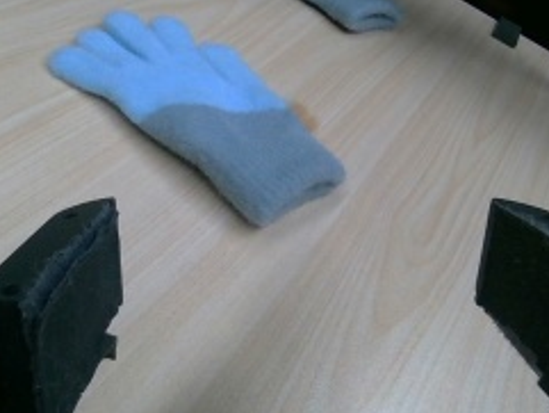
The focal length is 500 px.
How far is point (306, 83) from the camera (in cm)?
27.0
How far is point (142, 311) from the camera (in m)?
0.157
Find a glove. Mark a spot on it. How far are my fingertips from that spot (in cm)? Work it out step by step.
Where the fingertips would meet: pixel (299, 229), depth ~ 11.4 cm
Glove: pixel (185, 87), depth ~ 21.8 cm
Forward = object depth - fingertip depth = 21.8 - 11.4 = 10.4 cm
Right of the fingertips ~ -4.1 cm
Down from the fingertips ~ -5.5 cm
Straight-line distance = sqrt(forward**2 + right**2 + down**2) = sqrt(10.4**2 + (-4.1)**2 + (-5.5)**2) = 12.5 cm
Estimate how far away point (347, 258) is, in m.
0.198
